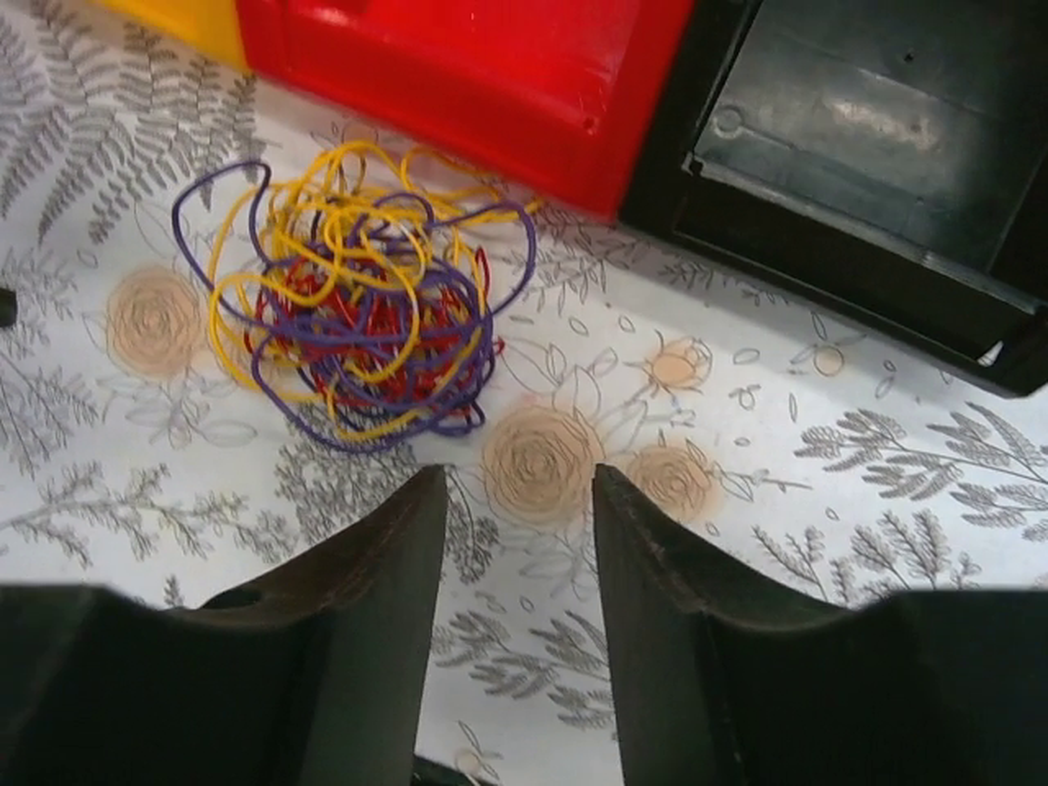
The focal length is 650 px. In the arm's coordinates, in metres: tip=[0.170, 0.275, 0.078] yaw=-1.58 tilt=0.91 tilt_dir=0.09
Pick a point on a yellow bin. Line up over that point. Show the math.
Yellow bin: at (205, 25)
Spot straight below the gripper: (546, 463)
Offset right in the image: about -0.096 m
Offset up in the image: about 0.130 m
Image right, in the arm's axes = (cos(yaw), sin(yaw)) = (cos(-1.58), sin(-1.58)) = (-0.009, -1.000)
Image up, in the arm's axes = (-sin(yaw), cos(yaw)) = (1.000, -0.009)
Move = offset right * image right + offset up * image up = -0.096 * (-0.009, -1.000) + 0.130 * (1.000, -0.009) = (0.131, 0.095) m
New position = tip + move = (0.170, 0.275) + (0.131, 0.095) = (0.301, 0.370) m
Distance to move = sqrt(0.131^2 + 0.095^2) = 0.162 m
Lined up already (within 0.02 m)? 0.162 >= 0.02, so no
